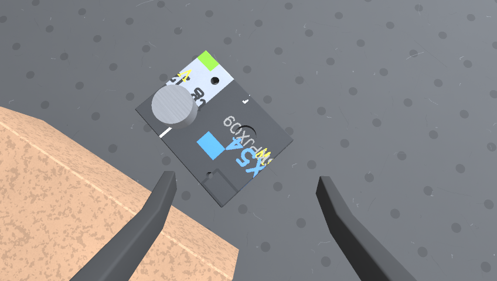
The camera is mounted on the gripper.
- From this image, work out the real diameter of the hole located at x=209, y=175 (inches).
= 0.2
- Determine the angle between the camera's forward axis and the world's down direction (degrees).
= 11
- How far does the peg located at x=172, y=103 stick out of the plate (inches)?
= 0.6
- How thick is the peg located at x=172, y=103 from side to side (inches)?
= 1.1
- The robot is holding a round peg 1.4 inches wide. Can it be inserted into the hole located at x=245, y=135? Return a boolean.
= False
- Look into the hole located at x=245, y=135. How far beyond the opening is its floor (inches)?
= 0.2
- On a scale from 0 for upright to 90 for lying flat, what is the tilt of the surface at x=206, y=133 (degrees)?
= 90
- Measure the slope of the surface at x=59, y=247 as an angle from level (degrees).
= 0
